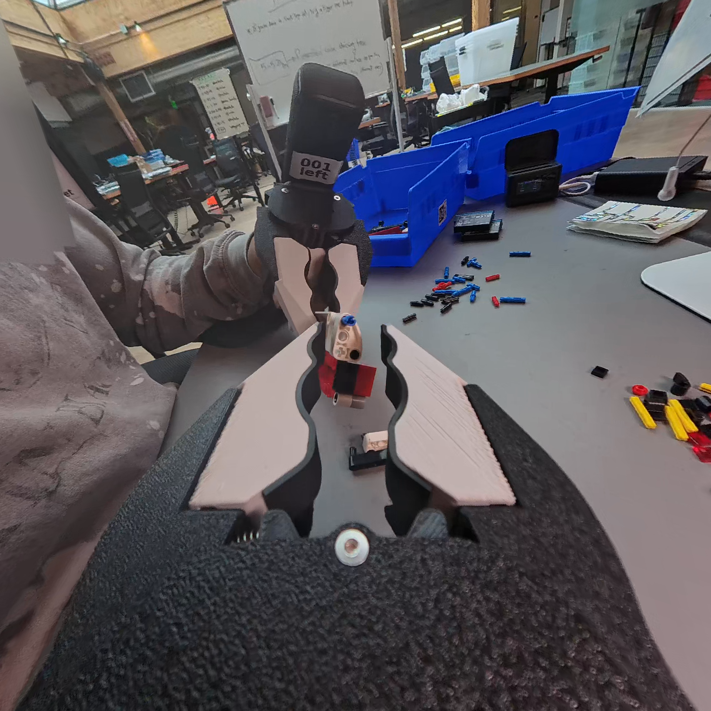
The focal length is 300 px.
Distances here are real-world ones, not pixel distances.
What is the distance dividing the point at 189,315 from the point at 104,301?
8.7 cm

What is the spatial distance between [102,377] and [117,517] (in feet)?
0.92

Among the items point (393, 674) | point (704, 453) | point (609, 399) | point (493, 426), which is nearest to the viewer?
point (393, 674)

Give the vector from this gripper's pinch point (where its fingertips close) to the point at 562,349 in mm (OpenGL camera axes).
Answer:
(171, -9, -94)

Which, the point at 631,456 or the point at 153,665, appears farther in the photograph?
the point at 631,456

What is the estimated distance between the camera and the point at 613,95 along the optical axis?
49.3 centimetres

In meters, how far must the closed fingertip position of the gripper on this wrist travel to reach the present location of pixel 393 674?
0.13

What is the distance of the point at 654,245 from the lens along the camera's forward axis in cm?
32.3

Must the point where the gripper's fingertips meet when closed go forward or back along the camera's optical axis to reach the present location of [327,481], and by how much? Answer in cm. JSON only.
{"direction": "forward", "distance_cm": 5.6}

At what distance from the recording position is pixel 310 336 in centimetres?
12.0

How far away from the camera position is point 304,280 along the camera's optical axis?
0.702 ft

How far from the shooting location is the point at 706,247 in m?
0.30

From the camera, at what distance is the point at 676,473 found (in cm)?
16.2

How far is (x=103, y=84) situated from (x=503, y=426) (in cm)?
787.1

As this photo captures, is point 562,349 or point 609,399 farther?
point 562,349

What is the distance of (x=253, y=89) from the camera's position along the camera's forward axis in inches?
75.86

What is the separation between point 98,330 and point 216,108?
2372mm

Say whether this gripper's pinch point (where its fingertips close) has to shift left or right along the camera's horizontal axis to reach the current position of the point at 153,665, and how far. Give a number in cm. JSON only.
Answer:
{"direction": "left", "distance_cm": 2.7}

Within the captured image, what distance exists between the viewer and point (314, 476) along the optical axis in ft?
0.24

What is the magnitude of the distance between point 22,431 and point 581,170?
0.82m

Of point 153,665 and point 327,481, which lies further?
point 327,481

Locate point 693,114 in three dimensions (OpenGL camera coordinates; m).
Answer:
(3.438, 2.447, -3.035)

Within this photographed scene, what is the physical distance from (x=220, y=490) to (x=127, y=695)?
0.03m

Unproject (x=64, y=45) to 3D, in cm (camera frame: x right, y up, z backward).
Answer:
(-445.9, 474.9, -457.3)

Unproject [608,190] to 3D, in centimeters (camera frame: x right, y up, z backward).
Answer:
(38.4, 25.0, -45.2)

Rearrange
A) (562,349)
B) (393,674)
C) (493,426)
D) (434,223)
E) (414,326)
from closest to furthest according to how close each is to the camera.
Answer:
1. (393,674)
2. (493,426)
3. (562,349)
4. (414,326)
5. (434,223)

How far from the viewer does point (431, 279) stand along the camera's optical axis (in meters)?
0.39
